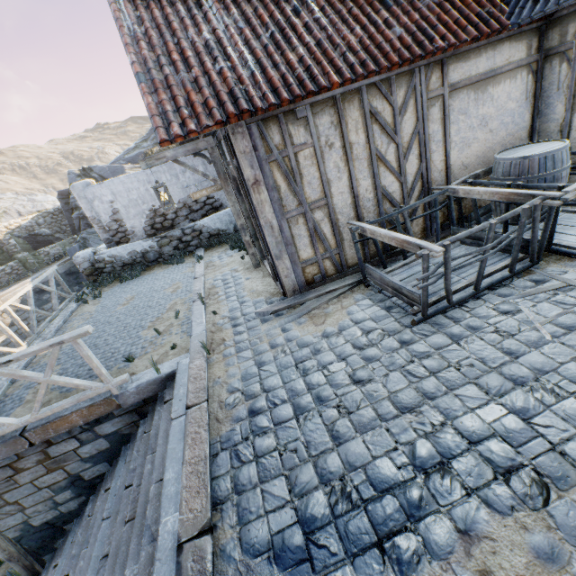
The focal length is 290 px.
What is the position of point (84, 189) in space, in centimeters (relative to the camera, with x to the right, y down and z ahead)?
(-671, -325, 948)

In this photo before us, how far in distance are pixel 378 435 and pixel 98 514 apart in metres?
4.34

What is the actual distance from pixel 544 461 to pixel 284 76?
497 centimetres

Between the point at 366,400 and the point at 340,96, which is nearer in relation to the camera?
the point at 366,400

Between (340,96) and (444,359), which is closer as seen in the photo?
(444,359)

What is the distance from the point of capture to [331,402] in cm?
311

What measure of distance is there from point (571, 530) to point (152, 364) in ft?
15.4

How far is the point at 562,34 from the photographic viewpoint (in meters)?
4.43

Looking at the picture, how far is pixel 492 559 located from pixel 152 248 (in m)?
10.7

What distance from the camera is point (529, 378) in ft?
8.83

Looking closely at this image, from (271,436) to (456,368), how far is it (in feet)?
6.75

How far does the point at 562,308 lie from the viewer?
10.8ft

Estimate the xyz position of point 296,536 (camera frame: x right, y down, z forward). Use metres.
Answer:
(0.06, 1.88, 2.18)

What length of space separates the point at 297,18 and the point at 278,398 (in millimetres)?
5559

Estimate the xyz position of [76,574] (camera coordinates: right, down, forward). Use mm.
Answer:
(-2747, 3730, 3748)

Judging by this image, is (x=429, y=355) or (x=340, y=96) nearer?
(x=429, y=355)

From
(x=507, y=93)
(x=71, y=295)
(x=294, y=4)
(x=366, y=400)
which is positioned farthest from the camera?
(x=71, y=295)

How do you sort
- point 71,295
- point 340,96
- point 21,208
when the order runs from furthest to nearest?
point 21,208 > point 71,295 > point 340,96

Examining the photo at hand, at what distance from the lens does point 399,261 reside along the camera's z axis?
512 cm

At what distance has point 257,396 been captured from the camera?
3502 millimetres

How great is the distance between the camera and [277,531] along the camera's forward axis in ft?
7.36

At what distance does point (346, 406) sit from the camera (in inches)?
119

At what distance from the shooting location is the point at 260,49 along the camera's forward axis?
422cm
